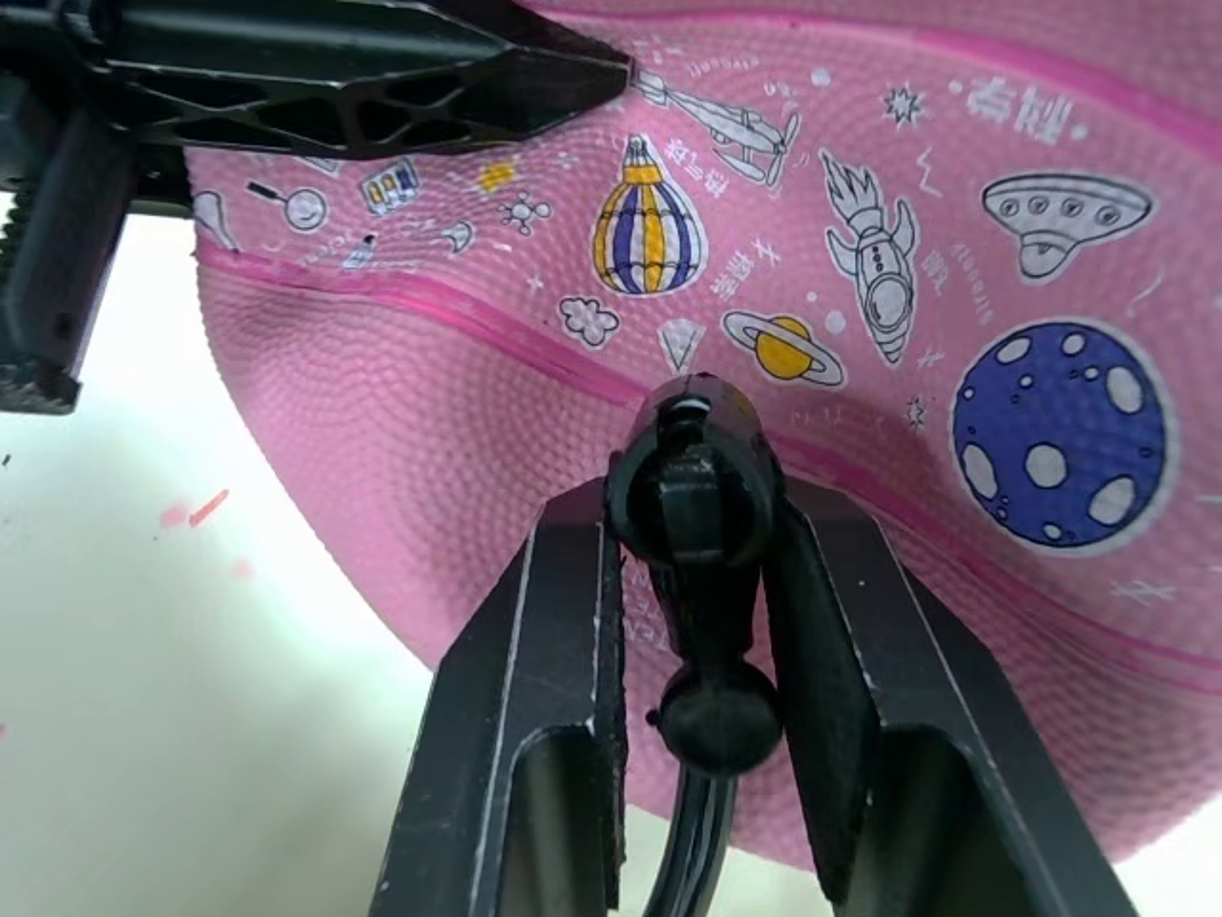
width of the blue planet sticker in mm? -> The width of the blue planet sticker is 24 mm.
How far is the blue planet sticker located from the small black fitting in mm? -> The Euclidean distance from the blue planet sticker to the small black fitting measures 44 mm.
